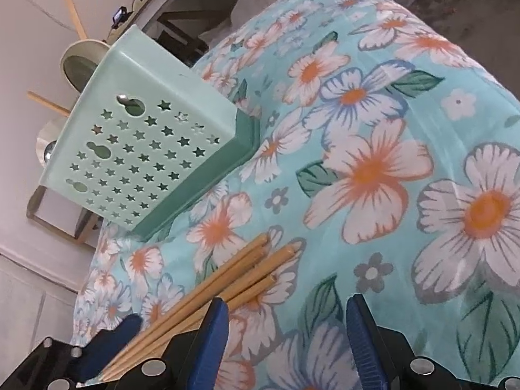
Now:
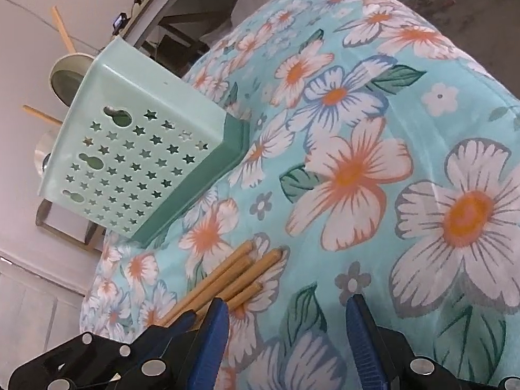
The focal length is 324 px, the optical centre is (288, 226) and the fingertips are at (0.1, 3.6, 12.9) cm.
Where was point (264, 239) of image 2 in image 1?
[278, 231]
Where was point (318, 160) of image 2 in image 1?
[337, 157]
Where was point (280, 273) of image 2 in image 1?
[295, 265]
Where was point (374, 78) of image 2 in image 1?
[393, 81]
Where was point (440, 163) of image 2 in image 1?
[460, 164]
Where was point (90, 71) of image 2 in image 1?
[106, 57]
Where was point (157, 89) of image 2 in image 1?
[173, 80]
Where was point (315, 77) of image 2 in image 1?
[332, 77]
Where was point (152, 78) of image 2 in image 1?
[168, 68]
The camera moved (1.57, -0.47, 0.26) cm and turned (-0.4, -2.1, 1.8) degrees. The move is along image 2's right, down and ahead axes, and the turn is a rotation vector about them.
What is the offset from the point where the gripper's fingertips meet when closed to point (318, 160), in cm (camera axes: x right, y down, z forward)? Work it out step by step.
Same point in image 1: (337, 157)
Lens distortion: small
Without the rotation = (337, 157) rotated by (0.4, 2.1, -1.8) degrees = (347, 152)
Shift in x = 347 - 318 = 29 px
Pixels from centre = 347 - 288 = 59 px
Depth = (focal length * move right - pixels from centre * move ahead) / shift = (324 * 1.57 - 59 * 0.26) / 29 = (508.68 - 15.34) / 29 = 493.34 / 29 = 17.0 cm
Right of the camera = (x - centre x) * depth / focal length = (318 - 288) * 17.0 / 324 = 1.6 cm
Down from the camera = (y - centre y) * depth / focal length = (160 - 226) * 17.0 / 324 = -3.5 cm
From the fingertips = (right, down, depth) - fingertips = (1.6, -3.5, 17.0) - (0.1, 3.6, 12.9) = (1.5, -7.1, 4.1) cm
Between the fingers? no
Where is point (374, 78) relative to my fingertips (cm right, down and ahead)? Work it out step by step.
Same point in image 1: (393, 81)
Lens distortion: too large to triangulate
Depth: about 15.7 cm
Right of the camera: about 4.6 cm
Down from the camera: about -8.0 cm
From the fingertips = (right, down, depth) - fingertips = (4.6, -8.0, 15.7) - (0.1, 3.6, 12.9) = (4.5, -11.6, 2.8) cm
Between the fingers? no
